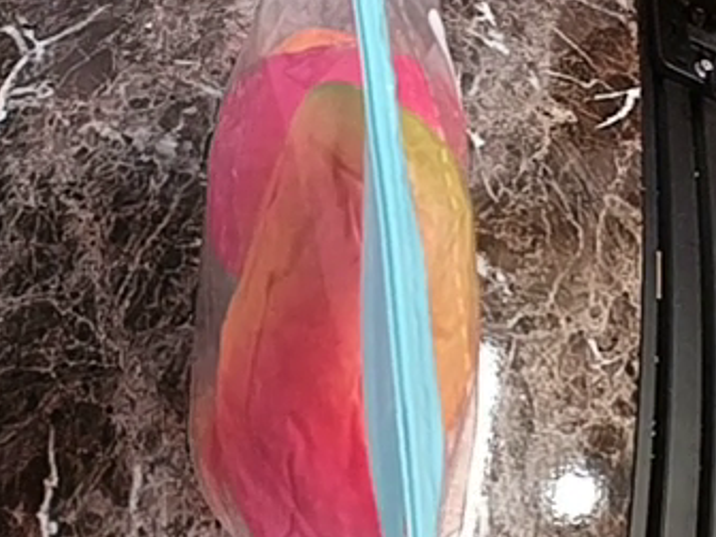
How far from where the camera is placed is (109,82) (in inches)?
13.02

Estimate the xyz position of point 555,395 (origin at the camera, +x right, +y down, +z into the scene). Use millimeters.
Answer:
(88, 57, 316)

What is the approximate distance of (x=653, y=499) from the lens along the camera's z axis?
12.02 inches

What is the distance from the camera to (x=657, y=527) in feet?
0.978

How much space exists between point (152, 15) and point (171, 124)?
0.072 meters

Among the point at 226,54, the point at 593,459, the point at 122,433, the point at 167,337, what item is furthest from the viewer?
the point at 226,54

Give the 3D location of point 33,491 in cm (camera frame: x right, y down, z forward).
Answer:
(-12.0, 8.2, 24.3)

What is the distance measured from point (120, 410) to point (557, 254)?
216 mm

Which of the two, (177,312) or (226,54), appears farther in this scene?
(226,54)

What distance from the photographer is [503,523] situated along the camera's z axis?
28.4 cm

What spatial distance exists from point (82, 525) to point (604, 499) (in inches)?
8.48

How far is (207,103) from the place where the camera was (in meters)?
0.339

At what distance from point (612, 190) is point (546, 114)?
0.057 m

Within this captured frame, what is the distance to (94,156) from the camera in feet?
1.022

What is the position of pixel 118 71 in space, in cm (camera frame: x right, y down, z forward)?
(-11.8, -9.5, 33.5)

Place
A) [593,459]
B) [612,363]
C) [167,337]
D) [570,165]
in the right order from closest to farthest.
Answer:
1. [167,337]
2. [593,459]
3. [612,363]
4. [570,165]

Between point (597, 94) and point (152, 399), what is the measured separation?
0.306 m

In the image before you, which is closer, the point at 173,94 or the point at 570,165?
the point at 173,94

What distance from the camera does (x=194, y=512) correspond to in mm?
257

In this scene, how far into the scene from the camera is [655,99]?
42.8cm

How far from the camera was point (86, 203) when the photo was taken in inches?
11.83

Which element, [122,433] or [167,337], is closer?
[122,433]

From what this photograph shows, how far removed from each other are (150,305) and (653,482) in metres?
0.237
